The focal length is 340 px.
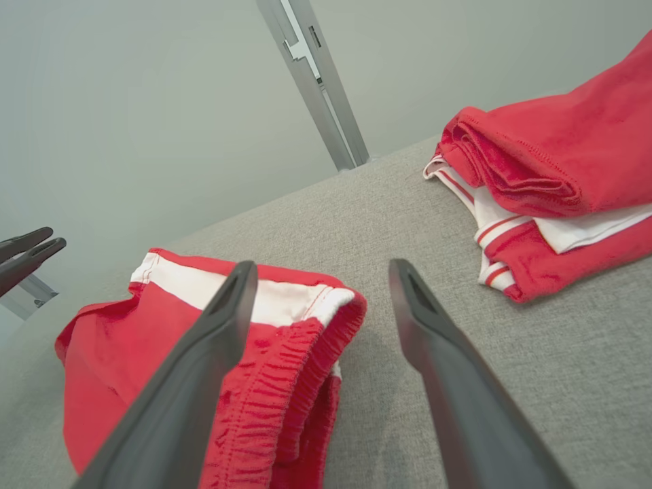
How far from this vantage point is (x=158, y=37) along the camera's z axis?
567 millimetres

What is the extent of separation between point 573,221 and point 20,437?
464 millimetres

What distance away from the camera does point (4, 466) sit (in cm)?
26.4

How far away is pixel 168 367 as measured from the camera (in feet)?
0.228

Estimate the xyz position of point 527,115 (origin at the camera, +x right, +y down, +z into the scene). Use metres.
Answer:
(0.136, -0.087, 0.230)

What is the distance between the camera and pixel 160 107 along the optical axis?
0.641 meters

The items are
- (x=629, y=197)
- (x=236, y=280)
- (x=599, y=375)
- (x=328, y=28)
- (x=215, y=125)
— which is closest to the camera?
(x=236, y=280)

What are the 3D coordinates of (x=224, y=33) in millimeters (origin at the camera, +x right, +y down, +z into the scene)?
(-174, -362, 563)

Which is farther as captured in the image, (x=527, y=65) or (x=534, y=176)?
(x=527, y=65)

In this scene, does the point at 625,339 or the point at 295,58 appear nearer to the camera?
the point at 625,339

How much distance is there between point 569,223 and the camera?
0.602 feet

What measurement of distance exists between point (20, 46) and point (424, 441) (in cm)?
87.4

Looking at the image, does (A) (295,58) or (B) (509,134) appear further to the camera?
(A) (295,58)

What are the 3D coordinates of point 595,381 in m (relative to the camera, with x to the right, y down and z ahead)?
(0.115, 0.058, 0.144)

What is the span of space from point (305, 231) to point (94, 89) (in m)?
0.597

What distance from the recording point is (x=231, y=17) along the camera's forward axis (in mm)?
548

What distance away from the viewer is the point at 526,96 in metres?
0.605

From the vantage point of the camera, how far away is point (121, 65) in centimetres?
59.4

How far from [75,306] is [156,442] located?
1.707ft

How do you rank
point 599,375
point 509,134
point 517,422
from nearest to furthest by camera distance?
point 517,422 → point 599,375 → point 509,134

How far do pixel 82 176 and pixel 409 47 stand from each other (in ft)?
2.439

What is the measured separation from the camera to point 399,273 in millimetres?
101

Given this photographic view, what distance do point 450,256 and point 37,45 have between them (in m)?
0.801
